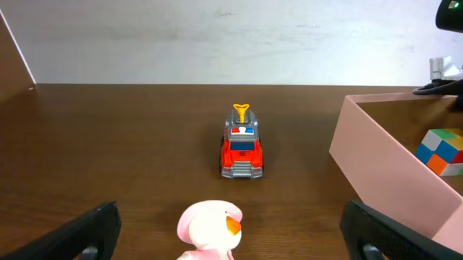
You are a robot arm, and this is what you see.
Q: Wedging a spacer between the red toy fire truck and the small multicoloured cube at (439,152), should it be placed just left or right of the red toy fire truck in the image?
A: right
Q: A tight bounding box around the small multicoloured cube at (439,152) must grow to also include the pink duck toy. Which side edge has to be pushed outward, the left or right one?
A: left
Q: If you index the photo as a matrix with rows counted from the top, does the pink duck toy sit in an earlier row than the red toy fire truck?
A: no
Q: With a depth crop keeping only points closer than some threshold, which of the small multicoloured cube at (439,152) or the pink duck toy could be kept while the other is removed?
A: the pink duck toy
